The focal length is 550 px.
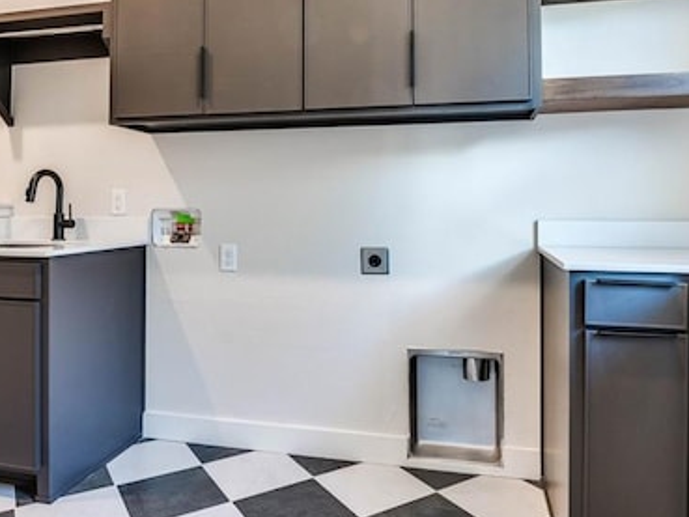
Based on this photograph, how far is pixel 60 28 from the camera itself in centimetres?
229

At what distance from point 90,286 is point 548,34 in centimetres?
198

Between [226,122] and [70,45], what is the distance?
1.02 m

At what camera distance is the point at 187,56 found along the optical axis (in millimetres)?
1949

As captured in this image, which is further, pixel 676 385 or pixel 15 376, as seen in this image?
pixel 15 376

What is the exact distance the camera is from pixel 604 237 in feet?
6.58

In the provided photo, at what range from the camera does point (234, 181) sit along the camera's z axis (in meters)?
2.35

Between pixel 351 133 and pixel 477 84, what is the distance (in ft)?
2.04

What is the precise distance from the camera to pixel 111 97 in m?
2.02

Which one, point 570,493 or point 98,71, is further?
point 98,71

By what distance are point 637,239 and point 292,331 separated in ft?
4.49

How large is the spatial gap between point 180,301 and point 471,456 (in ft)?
4.48

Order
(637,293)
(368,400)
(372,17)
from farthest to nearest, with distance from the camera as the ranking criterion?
(368,400) > (372,17) > (637,293)

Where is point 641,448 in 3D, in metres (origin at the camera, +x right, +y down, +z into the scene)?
(0.78, 0.49, 1.54)

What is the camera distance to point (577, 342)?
1.56 metres

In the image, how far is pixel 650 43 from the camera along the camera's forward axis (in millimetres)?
1936

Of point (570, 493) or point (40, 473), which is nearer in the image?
point (570, 493)

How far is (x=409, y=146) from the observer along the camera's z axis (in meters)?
2.16

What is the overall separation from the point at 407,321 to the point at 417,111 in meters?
0.86

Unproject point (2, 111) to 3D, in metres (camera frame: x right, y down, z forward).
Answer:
(-1.61, -0.70, 2.53)

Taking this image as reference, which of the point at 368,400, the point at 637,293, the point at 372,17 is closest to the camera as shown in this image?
the point at 637,293

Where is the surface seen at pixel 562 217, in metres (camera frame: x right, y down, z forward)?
(0.81, -0.16, 2.07)

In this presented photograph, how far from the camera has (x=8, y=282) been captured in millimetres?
1954
